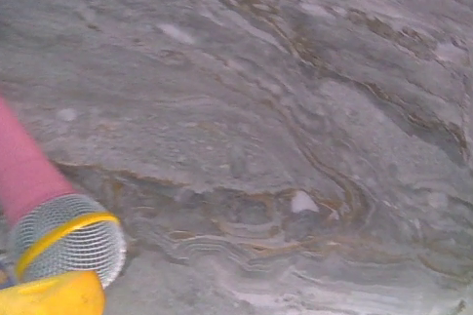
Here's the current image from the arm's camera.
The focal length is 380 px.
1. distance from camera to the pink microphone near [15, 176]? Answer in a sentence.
I'd estimate 20.5 centimetres.
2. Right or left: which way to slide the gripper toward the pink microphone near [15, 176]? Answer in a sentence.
I'm going with left.
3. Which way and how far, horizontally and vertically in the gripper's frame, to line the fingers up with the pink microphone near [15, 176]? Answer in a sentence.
The gripper should go 15.0 centimetres left and 3.1 centimetres down.
